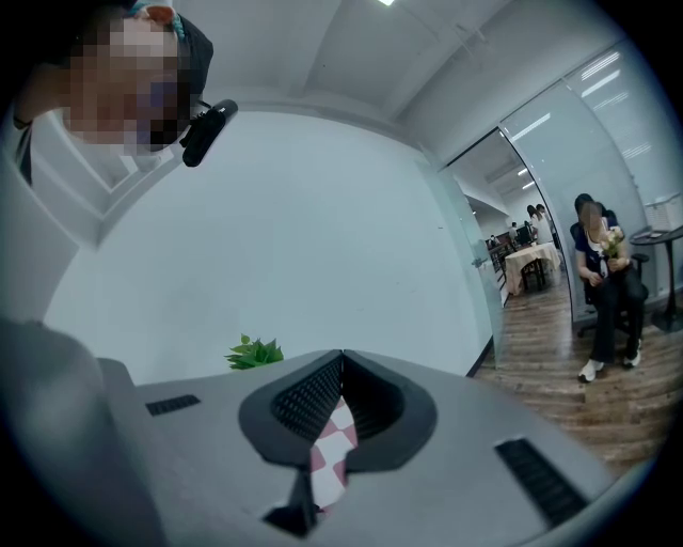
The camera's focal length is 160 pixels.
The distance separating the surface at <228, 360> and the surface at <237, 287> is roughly 10.6 inches.
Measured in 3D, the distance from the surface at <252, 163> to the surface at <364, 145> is 35.7 inches.
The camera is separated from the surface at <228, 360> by 16.9 inches.
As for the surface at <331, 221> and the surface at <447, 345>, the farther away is the surface at <447, 345>.
